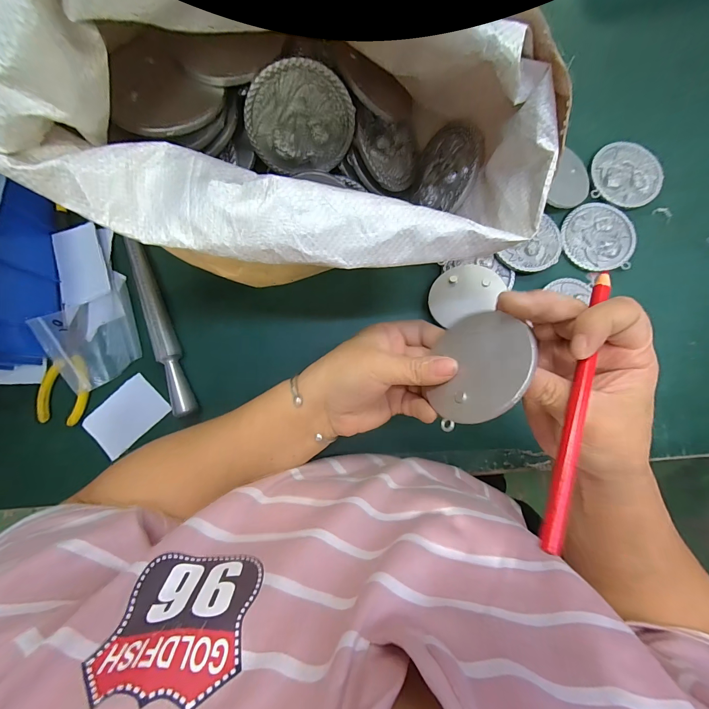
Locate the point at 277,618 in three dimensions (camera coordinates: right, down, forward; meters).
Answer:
(-0.035, 0.119, 0.144)

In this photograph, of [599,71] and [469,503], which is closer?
[469,503]

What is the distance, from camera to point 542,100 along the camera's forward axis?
171mm

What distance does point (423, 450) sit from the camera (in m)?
0.328

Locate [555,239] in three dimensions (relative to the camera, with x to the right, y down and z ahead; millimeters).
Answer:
(212, -121, 338)

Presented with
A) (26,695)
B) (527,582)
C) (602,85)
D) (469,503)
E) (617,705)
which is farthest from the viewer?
(602,85)

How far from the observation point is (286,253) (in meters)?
0.178

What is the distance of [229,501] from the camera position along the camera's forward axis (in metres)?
0.203

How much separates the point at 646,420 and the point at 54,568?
317 millimetres

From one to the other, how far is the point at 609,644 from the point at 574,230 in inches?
13.71

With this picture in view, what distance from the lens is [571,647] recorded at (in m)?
0.147

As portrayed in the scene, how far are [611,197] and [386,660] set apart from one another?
17.59 inches

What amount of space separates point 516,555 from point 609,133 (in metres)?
0.449

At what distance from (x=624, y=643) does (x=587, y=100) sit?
0.503 metres

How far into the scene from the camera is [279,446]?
0.750 feet

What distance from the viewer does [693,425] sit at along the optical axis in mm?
322

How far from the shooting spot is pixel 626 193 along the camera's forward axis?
343mm

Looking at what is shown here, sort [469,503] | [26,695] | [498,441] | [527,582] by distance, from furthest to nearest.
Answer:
[498,441] > [469,503] > [527,582] > [26,695]

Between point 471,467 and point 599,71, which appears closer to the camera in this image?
point 471,467

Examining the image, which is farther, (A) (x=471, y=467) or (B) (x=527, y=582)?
(A) (x=471, y=467)

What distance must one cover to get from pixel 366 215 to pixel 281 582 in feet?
0.642

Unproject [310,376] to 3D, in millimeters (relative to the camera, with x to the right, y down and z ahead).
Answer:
(-31, 16, 228)

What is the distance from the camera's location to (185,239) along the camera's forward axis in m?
0.170
